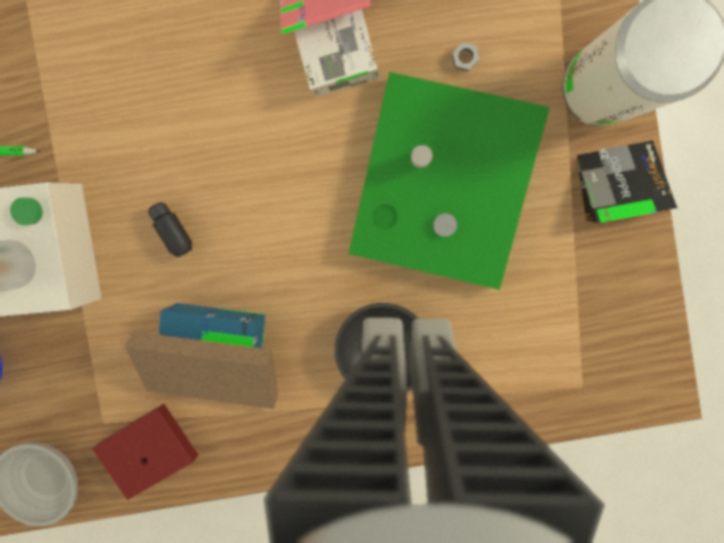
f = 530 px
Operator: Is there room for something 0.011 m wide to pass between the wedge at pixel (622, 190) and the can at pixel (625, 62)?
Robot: Yep
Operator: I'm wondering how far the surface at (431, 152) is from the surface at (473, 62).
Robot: Approx. 0.081 m
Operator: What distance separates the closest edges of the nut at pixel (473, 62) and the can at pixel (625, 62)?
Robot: Approx. 0.072 m
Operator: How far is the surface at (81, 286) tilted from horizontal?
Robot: Approx. 90°
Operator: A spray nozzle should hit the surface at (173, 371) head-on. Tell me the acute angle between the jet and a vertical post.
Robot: Approx. 38°
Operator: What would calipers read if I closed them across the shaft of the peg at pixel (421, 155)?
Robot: Approx. 0.016 m
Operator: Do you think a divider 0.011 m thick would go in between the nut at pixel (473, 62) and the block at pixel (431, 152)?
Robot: Yep
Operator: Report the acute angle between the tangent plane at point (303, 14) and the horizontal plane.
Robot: Approx. 48°
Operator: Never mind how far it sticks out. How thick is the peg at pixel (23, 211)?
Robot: Approx. 0.023 m
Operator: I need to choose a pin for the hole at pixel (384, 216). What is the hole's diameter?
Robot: Approx. 0.022 m
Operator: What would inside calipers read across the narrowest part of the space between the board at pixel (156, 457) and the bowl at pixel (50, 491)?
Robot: Approx. 0.027 m
